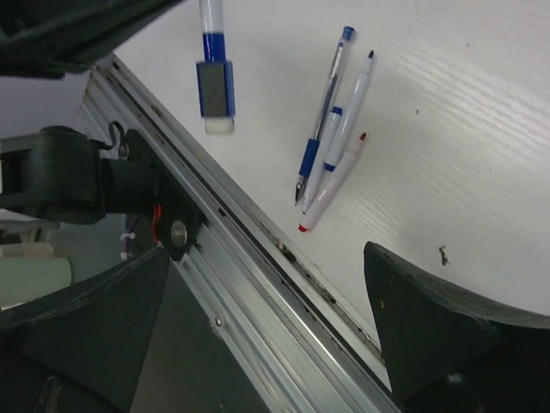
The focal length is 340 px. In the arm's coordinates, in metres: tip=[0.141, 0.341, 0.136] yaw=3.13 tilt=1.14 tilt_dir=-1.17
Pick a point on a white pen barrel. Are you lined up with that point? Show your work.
White pen barrel: at (318, 169)
Going straight down, the gripper lands at: (377, 248)
Gap right in the image: about -0.043 m
Gap up in the image: about 0.061 m
Image right, in the arm's axes = (cos(yaw), sin(yaw)) = (cos(3.13), sin(3.13)) = (-1.000, 0.012)
Image up, in the arm's axes = (-sin(yaw), cos(yaw)) = (-0.012, -1.000)
Move = gap right * image right + gap up * image up = -0.043 * (-1.000, 0.012) + 0.061 * (-0.012, -1.000) = (0.042, -0.062) m
Goal = tip + move = (0.141, 0.341) + (0.042, -0.062) = (0.183, 0.279) m
Distance to move = sqrt(0.042^2 + (-0.062)^2) = 0.075 m
Lined up (within 0.02 m)? 0.075 >= 0.02, so no
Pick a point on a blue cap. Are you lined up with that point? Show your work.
Blue cap: at (348, 32)
Going straight down, the gripper lands at: (377, 248)
Gap right in the image: about -0.009 m
Gap up in the image: about 0.156 m
Image right, in the arm's axes = (cos(yaw), sin(yaw)) = (cos(3.13), sin(3.13)) = (-1.000, 0.012)
Image up, in the arm's axes = (-sin(yaw), cos(yaw)) = (-0.012, -1.000)
Move = gap right * image right + gap up * image up = -0.009 * (-1.000, 0.012) + 0.156 * (-0.012, -1.000) = (0.007, -0.156) m
Goal = tip + move = (0.141, 0.341) + (0.007, -0.156) = (0.148, 0.185) m
Distance to move = sqrt(0.007^2 + (-0.156)^2) = 0.156 m
Lined up (within 0.02 m)? 0.156 >= 0.02, so no
